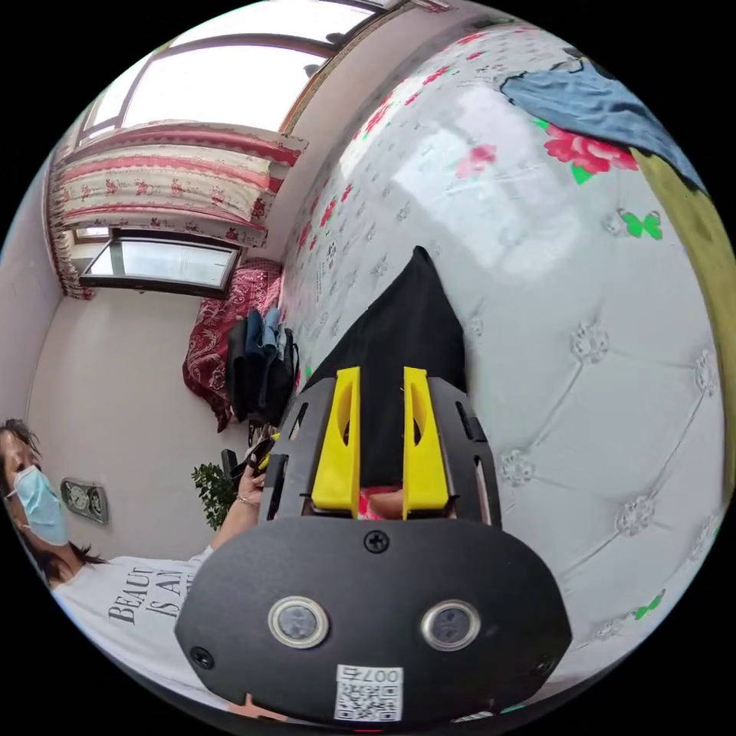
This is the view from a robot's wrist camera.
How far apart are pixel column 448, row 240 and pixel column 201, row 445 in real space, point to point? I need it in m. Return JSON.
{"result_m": 1.911}

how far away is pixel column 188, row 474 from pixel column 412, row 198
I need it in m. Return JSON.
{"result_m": 1.998}

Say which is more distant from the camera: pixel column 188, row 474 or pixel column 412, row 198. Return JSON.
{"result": "pixel column 188, row 474"}

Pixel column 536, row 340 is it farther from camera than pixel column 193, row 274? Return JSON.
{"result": false}

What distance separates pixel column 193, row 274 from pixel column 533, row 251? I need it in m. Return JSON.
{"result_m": 2.095}

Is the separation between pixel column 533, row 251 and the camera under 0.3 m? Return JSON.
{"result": true}

